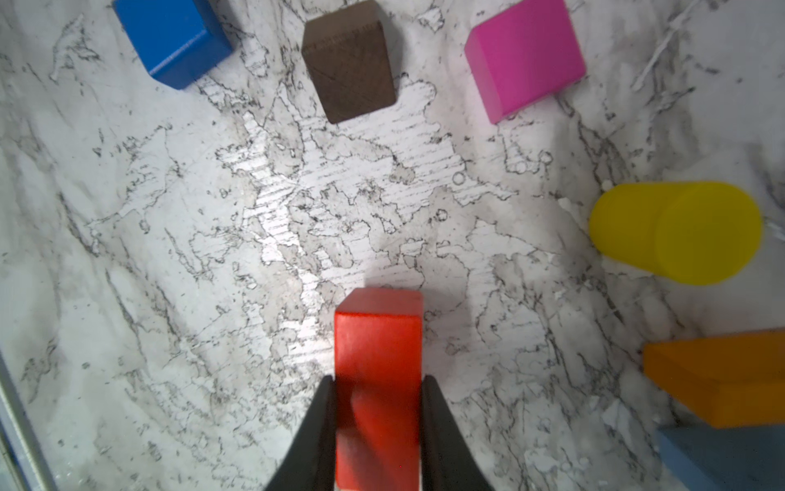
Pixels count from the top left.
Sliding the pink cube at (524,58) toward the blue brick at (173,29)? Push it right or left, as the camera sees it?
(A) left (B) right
(A) left
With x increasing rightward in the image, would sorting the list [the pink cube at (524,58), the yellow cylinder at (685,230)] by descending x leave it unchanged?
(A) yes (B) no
(B) no
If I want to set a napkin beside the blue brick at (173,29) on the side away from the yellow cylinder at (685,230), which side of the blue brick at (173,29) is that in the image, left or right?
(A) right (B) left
(B) left
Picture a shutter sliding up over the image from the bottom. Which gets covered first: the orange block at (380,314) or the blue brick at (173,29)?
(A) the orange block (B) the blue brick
(A) the orange block
